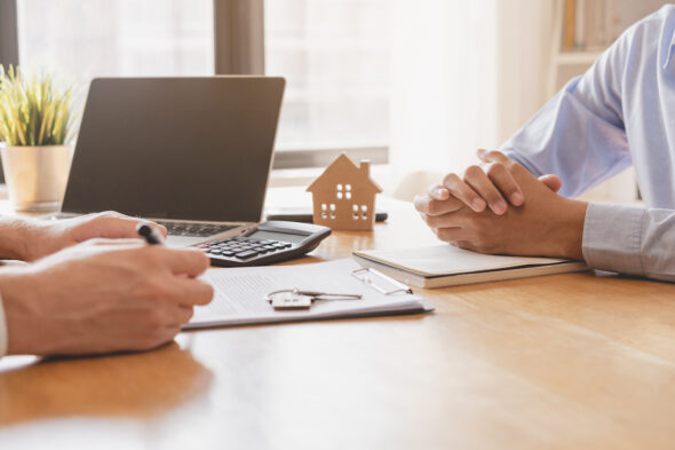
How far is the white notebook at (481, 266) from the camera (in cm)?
101.0
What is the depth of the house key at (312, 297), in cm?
83.7
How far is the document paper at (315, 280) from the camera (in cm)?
84.7
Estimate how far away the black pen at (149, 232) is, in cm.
68.7
